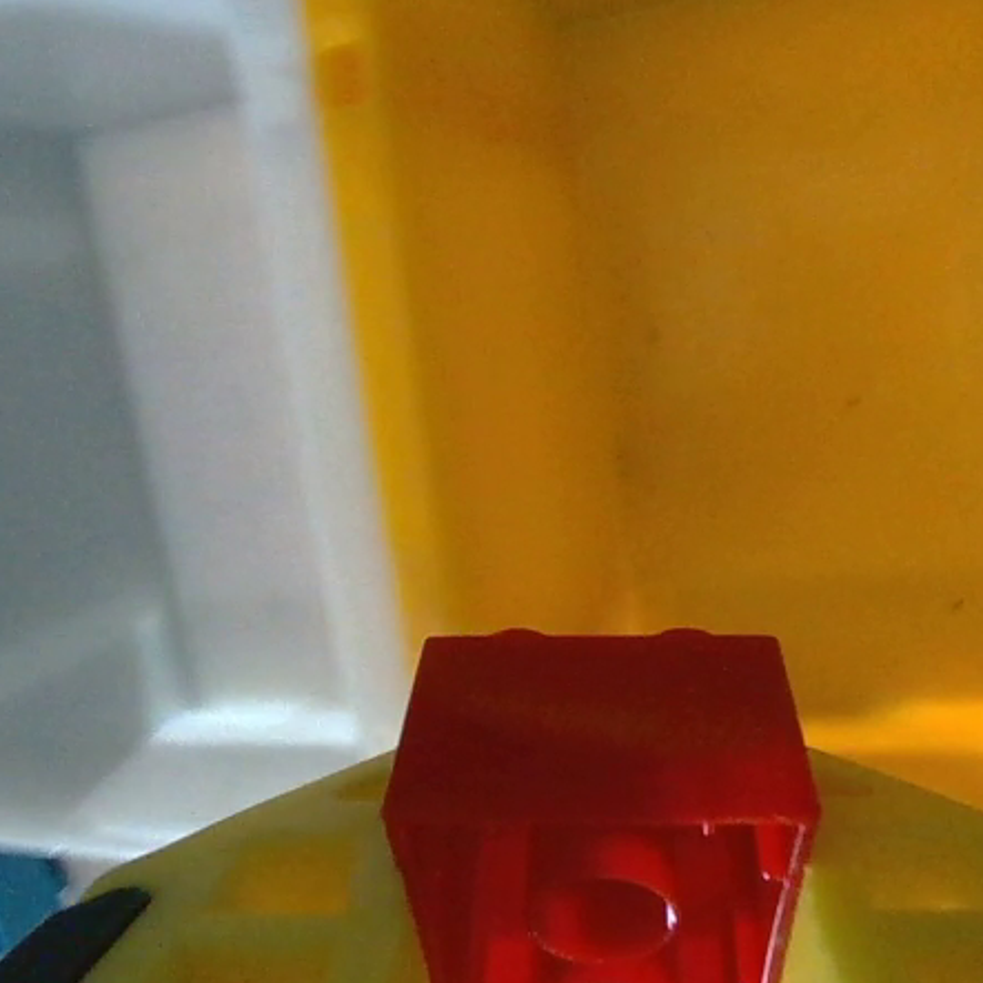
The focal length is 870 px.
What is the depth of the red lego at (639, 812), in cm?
6.8
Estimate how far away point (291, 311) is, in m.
0.199
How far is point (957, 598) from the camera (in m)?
0.170
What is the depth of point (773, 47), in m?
0.157
